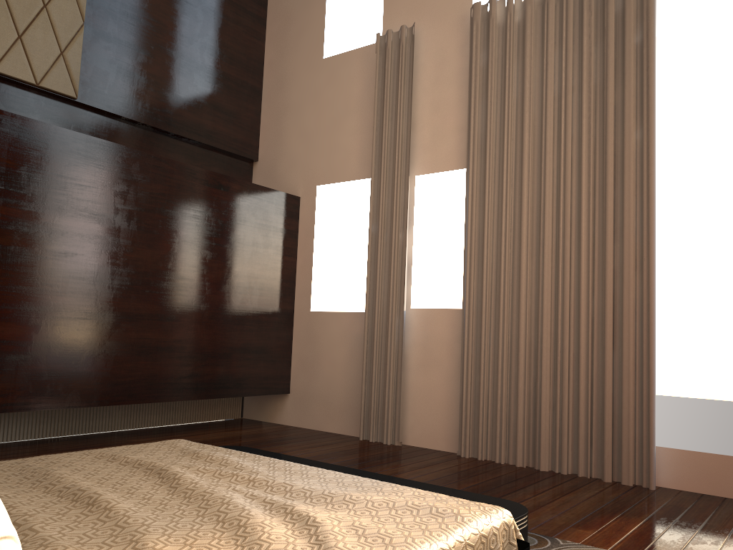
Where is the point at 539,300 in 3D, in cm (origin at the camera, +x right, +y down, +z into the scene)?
(116, 17, 426)

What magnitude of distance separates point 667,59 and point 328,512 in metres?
4.37

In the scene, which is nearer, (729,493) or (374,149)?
(729,493)

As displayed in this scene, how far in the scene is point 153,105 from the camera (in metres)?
5.29

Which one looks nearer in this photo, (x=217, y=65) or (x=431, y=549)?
(x=431, y=549)

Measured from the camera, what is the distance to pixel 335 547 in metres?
1.30

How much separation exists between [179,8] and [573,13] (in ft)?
10.8

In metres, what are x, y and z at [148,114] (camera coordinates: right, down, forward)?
(-1.80, -1.33, 5.25)

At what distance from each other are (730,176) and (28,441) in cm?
511

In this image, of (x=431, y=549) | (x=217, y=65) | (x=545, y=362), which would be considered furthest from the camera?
(x=217, y=65)

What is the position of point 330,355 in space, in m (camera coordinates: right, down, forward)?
(-0.31, 0.69, 5.42)

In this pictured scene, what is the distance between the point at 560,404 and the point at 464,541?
284 centimetres

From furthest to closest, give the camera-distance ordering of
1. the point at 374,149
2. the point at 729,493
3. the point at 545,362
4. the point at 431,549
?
the point at 374,149 → the point at 545,362 → the point at 729,493 → the point at 431,549

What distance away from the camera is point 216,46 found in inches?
230

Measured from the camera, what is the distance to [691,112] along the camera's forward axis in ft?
14.7

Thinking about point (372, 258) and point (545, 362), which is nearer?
point (545, 362)

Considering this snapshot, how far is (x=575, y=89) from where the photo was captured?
4.31m

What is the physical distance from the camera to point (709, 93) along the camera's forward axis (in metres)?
4.42

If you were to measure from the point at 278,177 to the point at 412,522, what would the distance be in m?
4.85

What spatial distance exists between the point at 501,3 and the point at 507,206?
1.57 metres

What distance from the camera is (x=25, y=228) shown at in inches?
152

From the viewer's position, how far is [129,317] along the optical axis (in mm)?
4413

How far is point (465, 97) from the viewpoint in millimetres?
4876
